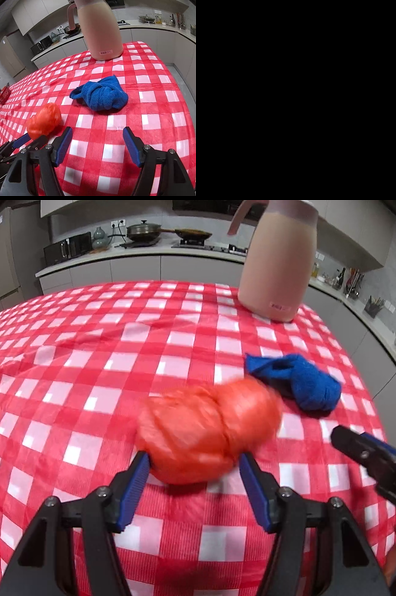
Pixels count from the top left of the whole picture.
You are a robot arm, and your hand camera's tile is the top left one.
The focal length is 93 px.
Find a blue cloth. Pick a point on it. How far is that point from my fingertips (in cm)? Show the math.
Where the fingertips would meet: pixel (97, 129), depth: about 12.9 cm
Blue cloth: pixel (102, 96), depth: about 15.6 cm
Forward = object depth - fingertip depth = 15.6 - 12.9 = 2.7 cm
Right of the fingertips: about 0.9 cm
Down from the fingertips: about -4.9 cm
Straight-line distance = sqrt(forward^2 + right^2 + down^2) = sqrt(2.7^2 + 0.9^2 + (-4.9)^2) = 5.7 cm
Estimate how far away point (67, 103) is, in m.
0.225
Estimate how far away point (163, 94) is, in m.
0.159
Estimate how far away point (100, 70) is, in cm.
26.6
